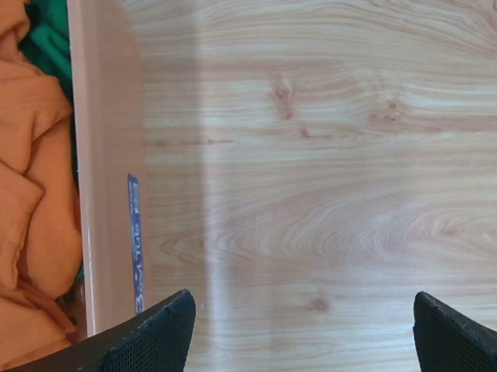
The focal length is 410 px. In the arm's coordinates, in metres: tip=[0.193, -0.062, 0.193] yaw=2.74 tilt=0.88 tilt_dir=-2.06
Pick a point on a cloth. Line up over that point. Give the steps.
Cloth: at (22, 245)
Where the gripper would land: (281, 277)
Gap right in the picture ≈ -0.164 m
Gap up in the picture ≈ 0.024 m
Picture right, in the arm's axes = (cos(yaw), sin(yaw)) = (cos(2.74), sin(2.74)) = (-0.920, 0.391)
Picture up, in the arm's axes = (-sin(yaw), cos(yaw)) = (-0.391, -0.920)
Move = gap right × picture right + gap up × picture up = -0.164 × (-0.920, 0.391) + 0.024 × (-0.391, -0.920) = (0.141, -0.086) m
New position = tip + move = (0.193, -0.062) + (0.141, -0.086) = (0.334, -0.148) m
Length of the move = √(0.141² + (-0.086)²) = 0.165 m
Already lined up (within 0.02 m)? 0.165 ≥ 0.02, so no
